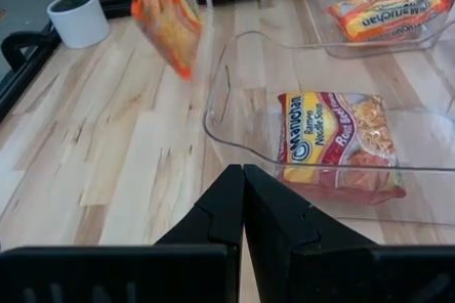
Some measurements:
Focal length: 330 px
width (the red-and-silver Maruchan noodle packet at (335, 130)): 10.5 centimetres.
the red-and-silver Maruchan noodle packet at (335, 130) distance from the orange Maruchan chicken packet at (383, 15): 22.7 centimetres.
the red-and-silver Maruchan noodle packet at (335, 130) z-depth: 32.7 centimetres.
